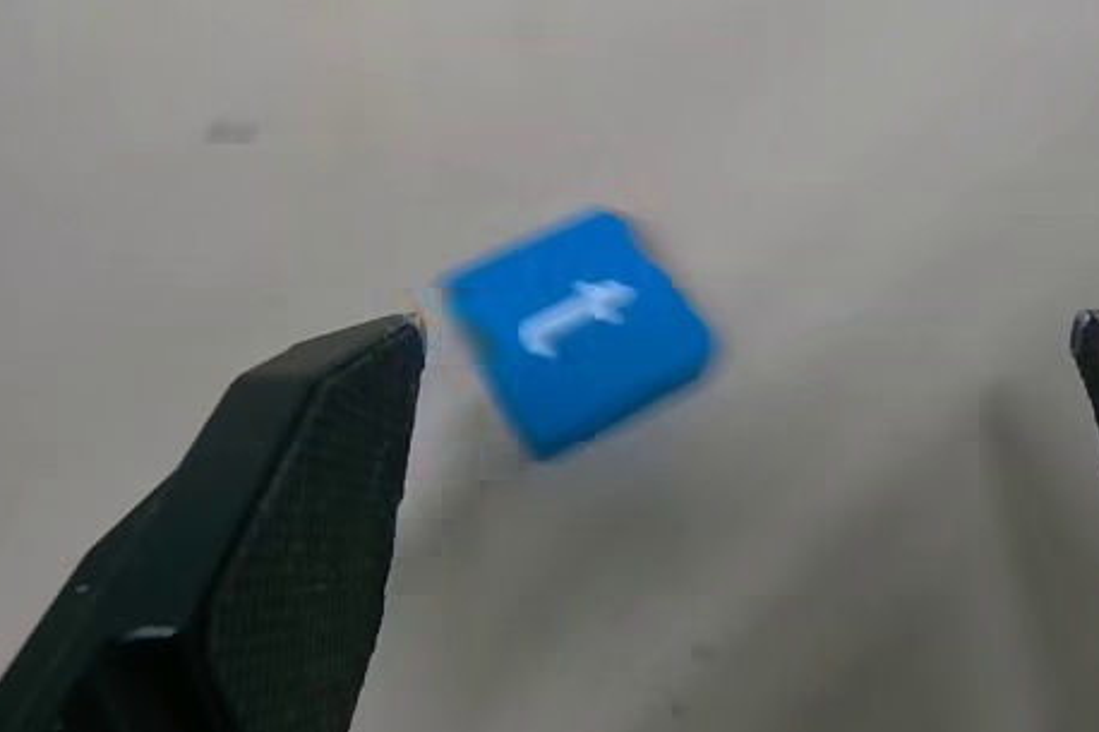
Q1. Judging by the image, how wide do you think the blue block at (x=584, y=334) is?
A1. Around 3 cm, I'd say.

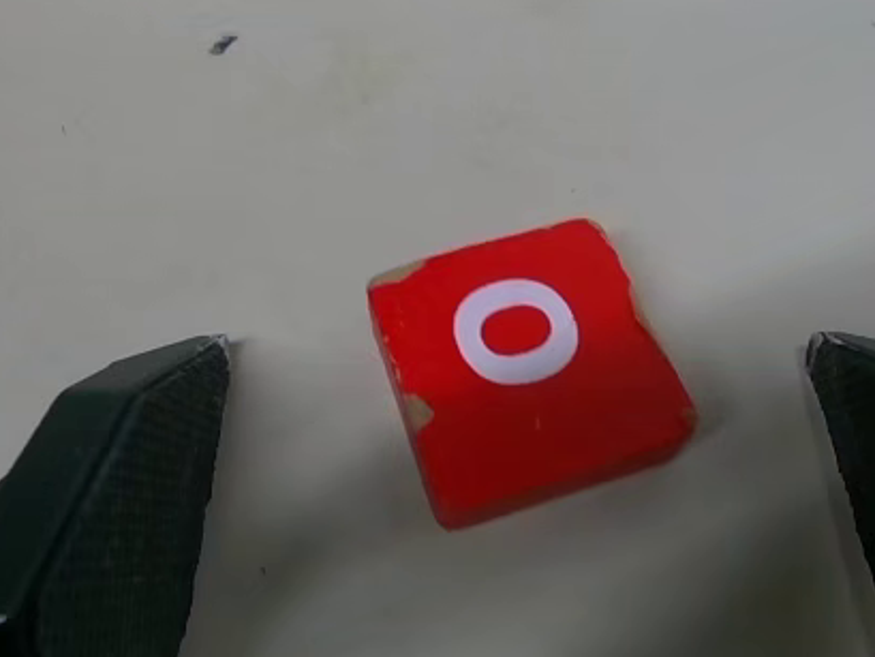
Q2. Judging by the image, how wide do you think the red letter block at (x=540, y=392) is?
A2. Around 3 cm, I'd say.

